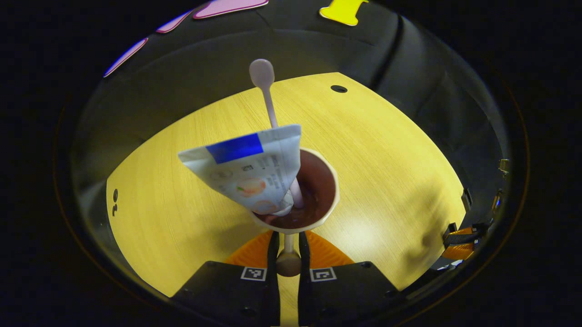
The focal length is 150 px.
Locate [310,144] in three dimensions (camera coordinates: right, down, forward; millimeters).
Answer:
(39, -48, 269)

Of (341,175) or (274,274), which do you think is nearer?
(274,274)

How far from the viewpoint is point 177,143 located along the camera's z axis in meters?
0.275

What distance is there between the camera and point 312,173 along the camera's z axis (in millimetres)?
124

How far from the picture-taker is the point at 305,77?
1.340 feet

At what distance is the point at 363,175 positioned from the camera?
0.238m

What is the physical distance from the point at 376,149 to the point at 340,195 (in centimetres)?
14.5

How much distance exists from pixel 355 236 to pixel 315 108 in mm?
320

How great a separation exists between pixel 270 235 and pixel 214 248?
0.135 meters

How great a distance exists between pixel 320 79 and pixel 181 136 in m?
0.472

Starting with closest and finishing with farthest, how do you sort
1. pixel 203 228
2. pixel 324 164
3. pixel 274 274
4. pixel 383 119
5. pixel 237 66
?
1. pixel 274 274
2. pixel 324 164
3. pixel 203 228
4. pixel 237 66
5. pixel 383 119

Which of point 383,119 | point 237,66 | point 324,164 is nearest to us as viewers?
point 324,164

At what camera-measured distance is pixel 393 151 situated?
0.870ft

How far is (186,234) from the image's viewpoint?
0.180m

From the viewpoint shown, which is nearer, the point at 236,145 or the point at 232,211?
the point at 236,145

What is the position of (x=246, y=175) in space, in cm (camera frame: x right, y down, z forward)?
(-1.7, 0.4, 5.6)

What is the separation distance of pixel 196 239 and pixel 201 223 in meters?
0.035

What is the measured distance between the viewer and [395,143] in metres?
0.277

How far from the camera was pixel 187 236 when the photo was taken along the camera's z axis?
0.178 m

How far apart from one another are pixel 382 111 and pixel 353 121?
0.478 ft

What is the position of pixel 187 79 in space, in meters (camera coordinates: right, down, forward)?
(-0.236, -0.230, 0.212)

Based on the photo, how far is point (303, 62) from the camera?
0.332 meters
